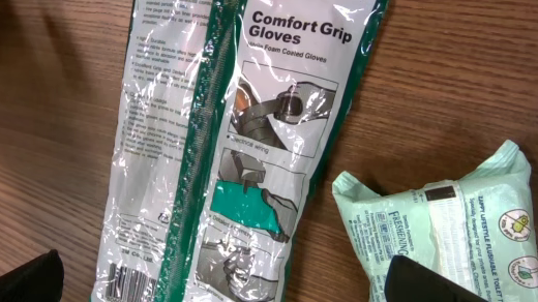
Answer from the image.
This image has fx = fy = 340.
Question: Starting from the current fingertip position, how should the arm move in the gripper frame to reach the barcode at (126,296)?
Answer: About 68mm left, 118mm down and 95mm forward.

